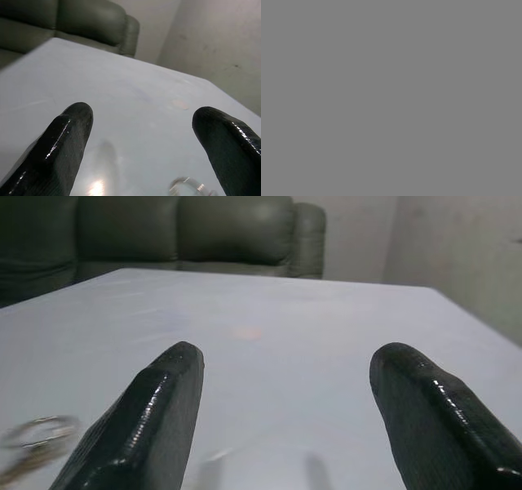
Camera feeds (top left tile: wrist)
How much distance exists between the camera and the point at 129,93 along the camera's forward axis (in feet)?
1.158

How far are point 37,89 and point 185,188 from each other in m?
0.231

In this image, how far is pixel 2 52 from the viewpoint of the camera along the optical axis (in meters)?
0.917

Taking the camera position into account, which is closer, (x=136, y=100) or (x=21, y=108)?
(x=21, y=108)

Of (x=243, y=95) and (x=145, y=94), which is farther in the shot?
(x=243, y=95)

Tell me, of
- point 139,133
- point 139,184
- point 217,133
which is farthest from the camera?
point 139,133

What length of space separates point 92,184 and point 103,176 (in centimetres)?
1.3

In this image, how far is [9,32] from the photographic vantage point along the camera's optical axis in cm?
99.5

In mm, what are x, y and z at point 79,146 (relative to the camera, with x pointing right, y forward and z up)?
(-25, 79, -24)

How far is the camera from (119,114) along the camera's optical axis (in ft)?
0.847

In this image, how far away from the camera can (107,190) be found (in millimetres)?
138

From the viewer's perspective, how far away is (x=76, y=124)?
0.074m

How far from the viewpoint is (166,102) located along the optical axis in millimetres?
377

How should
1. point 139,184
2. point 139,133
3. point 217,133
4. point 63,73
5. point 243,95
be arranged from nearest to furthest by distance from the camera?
1. point 217,133
2. point 139,184
3. point 139,133
4. point 63,73
5. point 243,95

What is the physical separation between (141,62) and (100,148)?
52.8 centimetres

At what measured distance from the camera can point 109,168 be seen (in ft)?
0.519

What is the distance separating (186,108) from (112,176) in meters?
0.276

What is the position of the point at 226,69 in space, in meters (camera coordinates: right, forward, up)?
(0.548, 0.962, 0.164)

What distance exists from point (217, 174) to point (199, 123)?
0.027 metres

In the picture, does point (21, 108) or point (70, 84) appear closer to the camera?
point (21, 108)

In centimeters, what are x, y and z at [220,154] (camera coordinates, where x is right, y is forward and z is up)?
(4.0, 7.5, -2.6)

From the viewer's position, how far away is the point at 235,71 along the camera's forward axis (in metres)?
0.909
